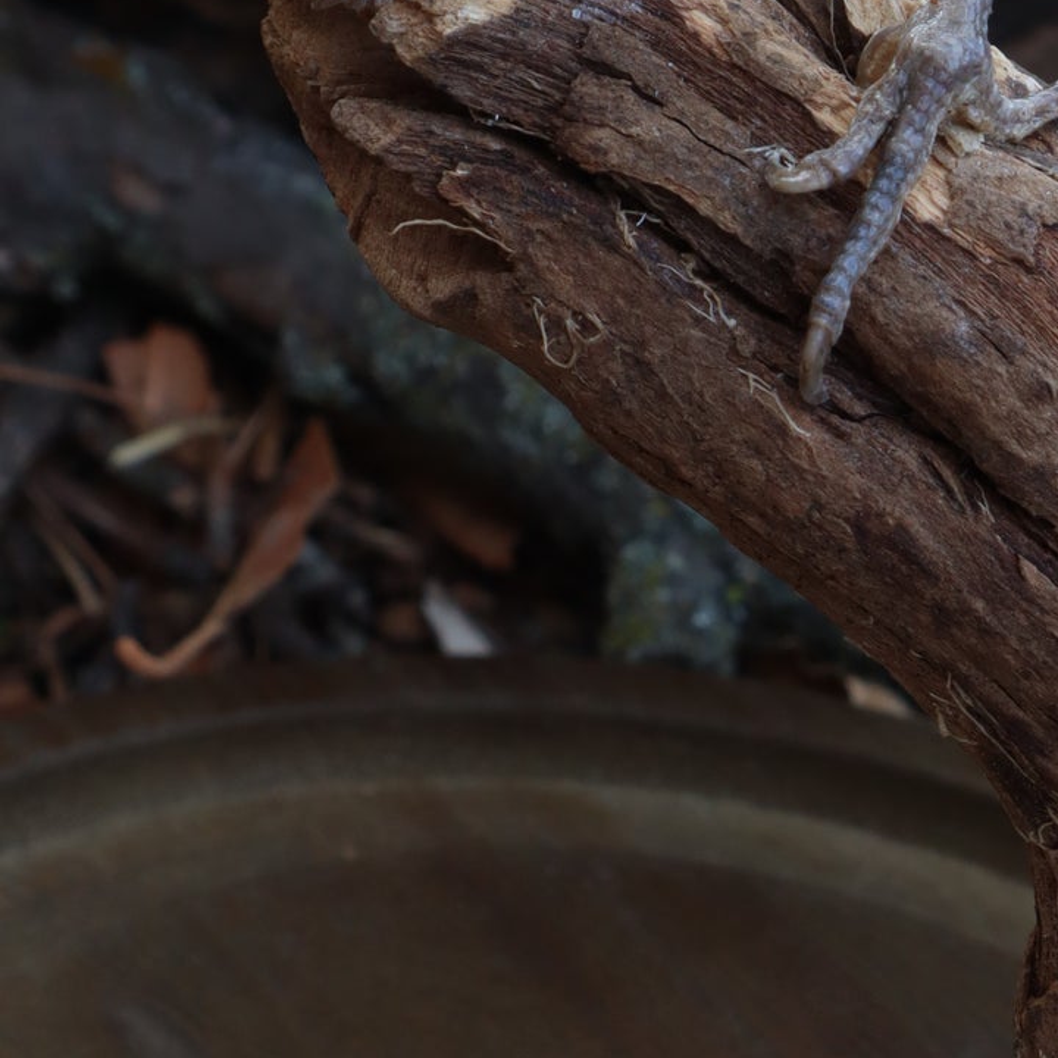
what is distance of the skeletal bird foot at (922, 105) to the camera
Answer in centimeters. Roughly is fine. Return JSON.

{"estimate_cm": 28}

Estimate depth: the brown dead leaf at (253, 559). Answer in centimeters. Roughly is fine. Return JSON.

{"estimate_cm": 46}

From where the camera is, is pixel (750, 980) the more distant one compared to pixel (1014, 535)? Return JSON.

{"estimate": true}

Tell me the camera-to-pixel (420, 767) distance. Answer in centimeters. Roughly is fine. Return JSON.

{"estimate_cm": 40}

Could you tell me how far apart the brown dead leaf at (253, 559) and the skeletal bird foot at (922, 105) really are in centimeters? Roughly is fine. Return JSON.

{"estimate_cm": 21}

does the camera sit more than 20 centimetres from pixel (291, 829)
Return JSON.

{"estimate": true}

